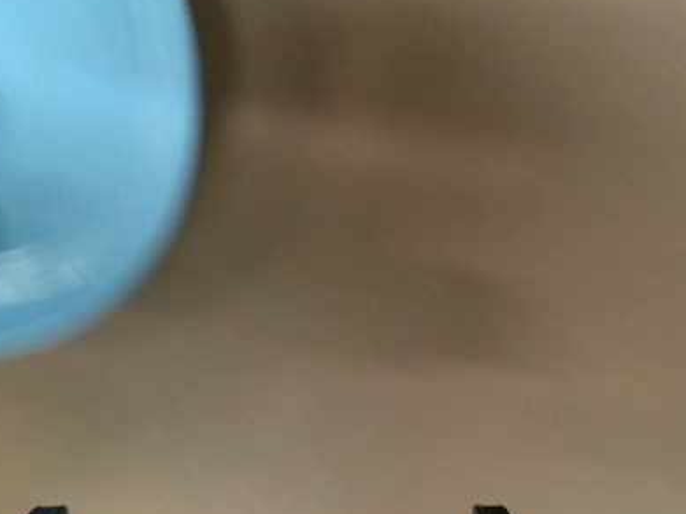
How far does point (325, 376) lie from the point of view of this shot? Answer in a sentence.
Point (325, 376) has a depth from the camera of 9.9 inches.
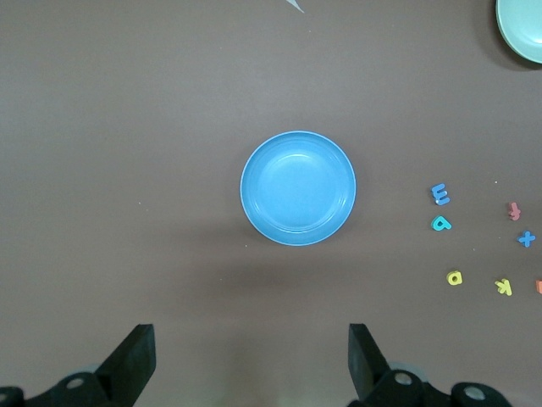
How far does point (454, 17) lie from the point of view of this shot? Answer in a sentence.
Point (454, 17) has a depth from the camera of 21.2 inches.
